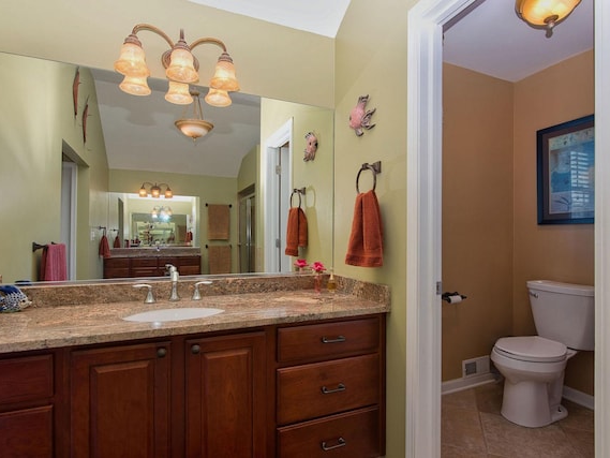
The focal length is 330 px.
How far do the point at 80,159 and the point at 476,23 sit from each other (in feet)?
7.77

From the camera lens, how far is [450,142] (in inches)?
96.2

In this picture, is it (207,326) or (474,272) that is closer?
(207,326)

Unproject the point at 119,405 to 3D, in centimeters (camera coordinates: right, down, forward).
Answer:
(-66, 63, 123)

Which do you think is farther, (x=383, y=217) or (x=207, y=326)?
(x=383, y=217)

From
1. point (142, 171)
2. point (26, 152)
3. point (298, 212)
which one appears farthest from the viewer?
point (298, 212)

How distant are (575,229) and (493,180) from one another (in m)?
0.64

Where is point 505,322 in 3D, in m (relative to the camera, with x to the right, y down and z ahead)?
(1.61, 0.75, 2.62)

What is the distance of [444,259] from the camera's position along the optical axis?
2427 mm

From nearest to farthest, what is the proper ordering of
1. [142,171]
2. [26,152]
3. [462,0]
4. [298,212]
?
[462,0] < [26,152] < [142,171] < [298,212]

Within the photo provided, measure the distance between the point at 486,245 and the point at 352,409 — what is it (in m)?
1.70

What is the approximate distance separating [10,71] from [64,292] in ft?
3.38

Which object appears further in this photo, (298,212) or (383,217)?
(298,212)

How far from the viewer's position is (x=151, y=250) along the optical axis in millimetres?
1918

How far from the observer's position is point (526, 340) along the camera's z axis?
219 cm

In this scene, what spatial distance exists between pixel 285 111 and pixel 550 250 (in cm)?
215

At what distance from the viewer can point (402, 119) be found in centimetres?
152

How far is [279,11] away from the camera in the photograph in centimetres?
198

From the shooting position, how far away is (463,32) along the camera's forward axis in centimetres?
207

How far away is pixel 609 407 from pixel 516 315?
207 centimetres

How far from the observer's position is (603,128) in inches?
32.3

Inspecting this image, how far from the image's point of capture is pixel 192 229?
2005mm

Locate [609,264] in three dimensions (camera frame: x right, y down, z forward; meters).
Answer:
(0.76, 0.09, 0.80)
